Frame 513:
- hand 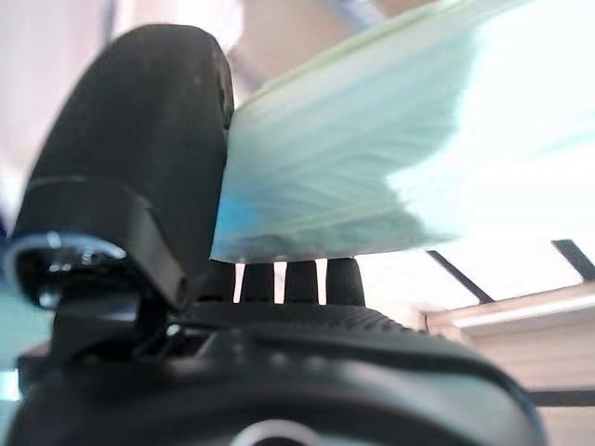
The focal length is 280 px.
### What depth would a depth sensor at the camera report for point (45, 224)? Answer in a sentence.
Point (45, 224) has a depth from the camera of 4.8 centimeters.

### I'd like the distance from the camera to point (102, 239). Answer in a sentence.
The photo places point (102, 239) at a depth of 4.7 centimeters.

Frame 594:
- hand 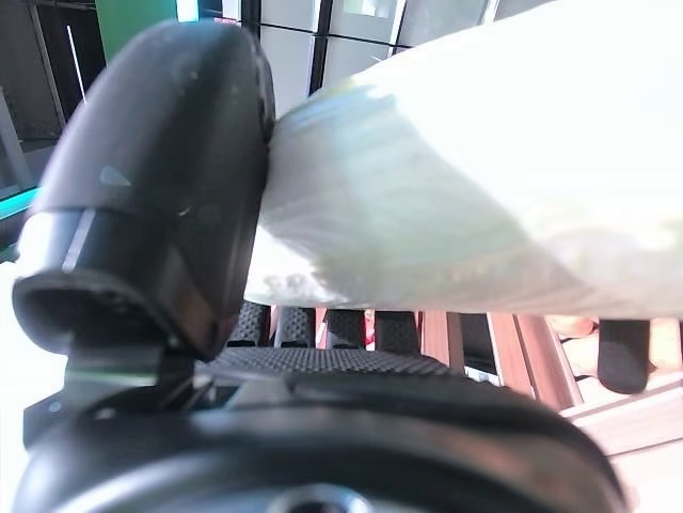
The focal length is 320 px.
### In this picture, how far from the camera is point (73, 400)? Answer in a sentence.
In camera coordinates, point (73, 400) has a depth of 5.0 centimeters.

